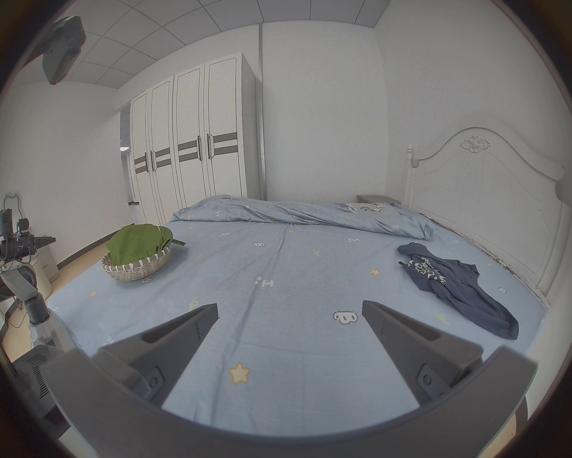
(1) Ranking the point at 357,366 and the point at 206,207 by distance from the camera, which comes out farther?
Solution: the point at 206,207
(2) in the picture how much farther away the point at 400,207 is than the point at 228,328
Solution: 0.863 m
(3) Need depth of the point at 308,94 from the camera.
Solution: 1.433 m
